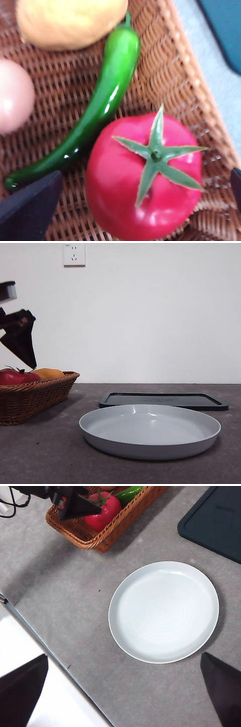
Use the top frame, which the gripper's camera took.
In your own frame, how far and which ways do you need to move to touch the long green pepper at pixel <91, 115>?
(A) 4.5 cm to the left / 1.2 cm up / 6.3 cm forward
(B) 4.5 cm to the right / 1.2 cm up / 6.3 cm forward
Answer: (A) 4.5 cm to the left / 1.2 cm up / 6.3 cm forward
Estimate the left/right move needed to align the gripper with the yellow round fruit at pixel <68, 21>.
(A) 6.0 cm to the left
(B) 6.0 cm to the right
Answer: (A) 6.0 cm to the left
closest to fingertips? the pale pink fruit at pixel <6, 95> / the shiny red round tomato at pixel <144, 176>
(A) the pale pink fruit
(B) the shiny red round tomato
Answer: (B) the shiny red round tomato
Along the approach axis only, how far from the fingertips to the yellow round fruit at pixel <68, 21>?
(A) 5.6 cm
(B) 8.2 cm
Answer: (B) 8.2 cm
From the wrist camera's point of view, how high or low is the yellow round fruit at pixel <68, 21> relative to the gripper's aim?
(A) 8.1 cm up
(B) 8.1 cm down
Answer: (A) 8.1 cm up
